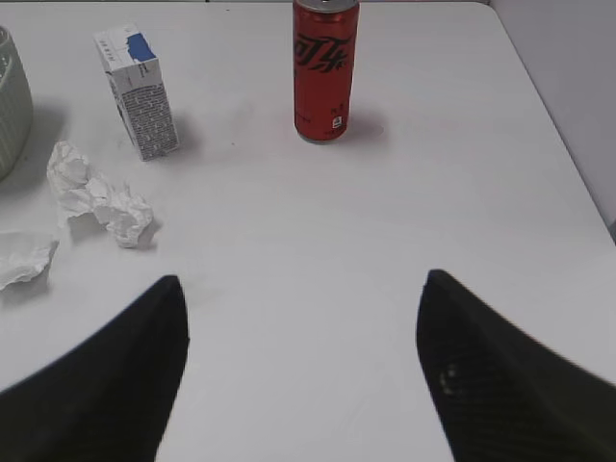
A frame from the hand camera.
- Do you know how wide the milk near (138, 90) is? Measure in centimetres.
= 4.5
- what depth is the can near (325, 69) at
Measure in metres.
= 0.410
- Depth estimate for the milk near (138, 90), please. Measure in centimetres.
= 40.4
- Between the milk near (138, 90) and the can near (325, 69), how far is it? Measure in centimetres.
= 16.1
